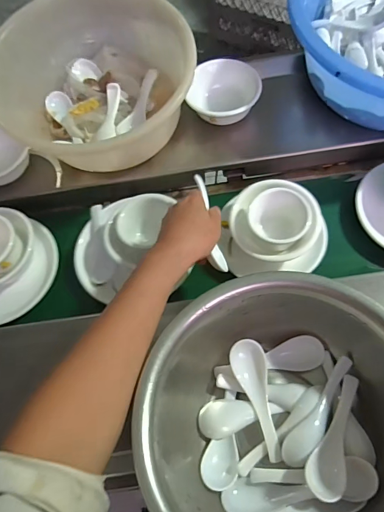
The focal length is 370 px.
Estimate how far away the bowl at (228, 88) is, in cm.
53.6
